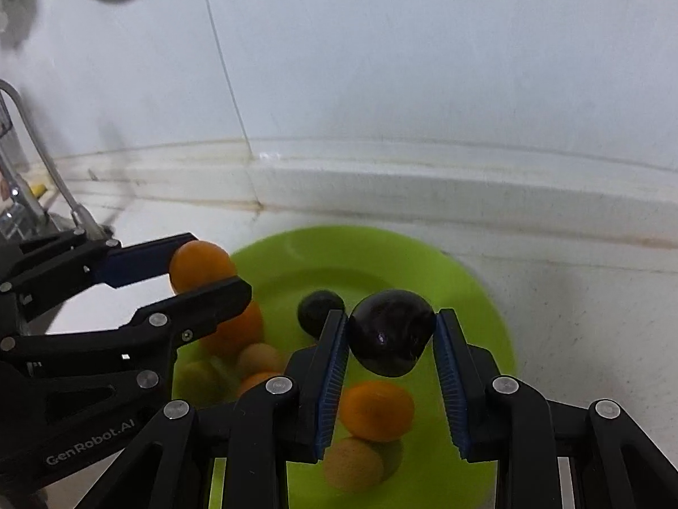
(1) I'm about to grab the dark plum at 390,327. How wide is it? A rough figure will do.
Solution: 0.03 meters.
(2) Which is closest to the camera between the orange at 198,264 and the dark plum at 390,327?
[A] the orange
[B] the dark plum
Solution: [B]
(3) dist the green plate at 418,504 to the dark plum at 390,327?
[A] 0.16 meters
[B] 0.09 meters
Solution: [B]
